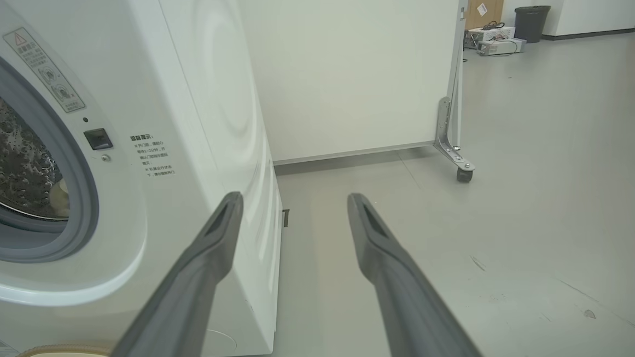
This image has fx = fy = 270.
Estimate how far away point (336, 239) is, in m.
0.746
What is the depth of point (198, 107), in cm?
29.6
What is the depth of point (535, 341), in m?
0.456
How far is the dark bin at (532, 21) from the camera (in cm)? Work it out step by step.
Physical size: about 30.1 cm
Edges: (532, 6), (532, 42)
Size in the image = 42 - 6 = 36 px
Depth = focal length * physical size / size in the image = 270 * 30.1 / 36 = 225.8 cm
